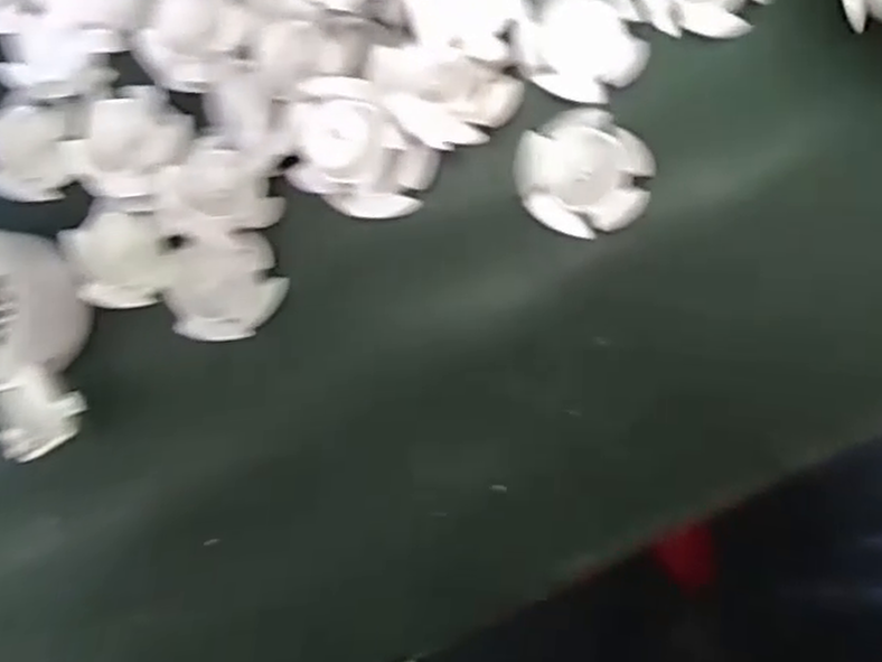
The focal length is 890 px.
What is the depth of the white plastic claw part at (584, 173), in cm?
30.5
